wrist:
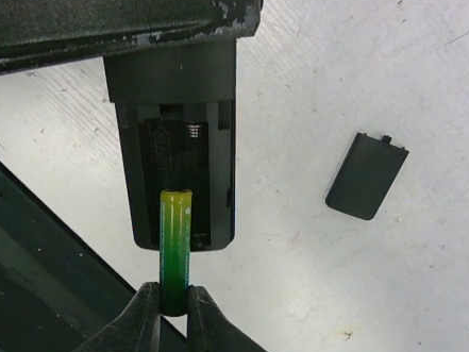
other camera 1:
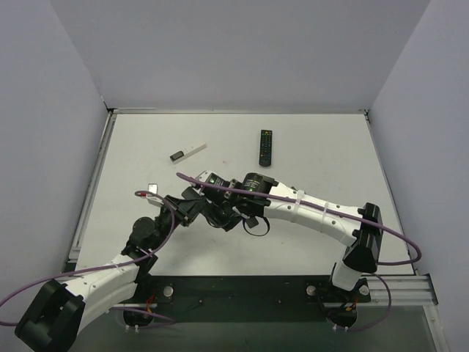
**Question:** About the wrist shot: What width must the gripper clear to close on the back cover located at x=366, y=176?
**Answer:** 38 mm

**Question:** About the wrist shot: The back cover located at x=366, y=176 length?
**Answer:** 61 mm

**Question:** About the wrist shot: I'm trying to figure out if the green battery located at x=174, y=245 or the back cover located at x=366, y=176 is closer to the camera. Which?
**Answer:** the green battery

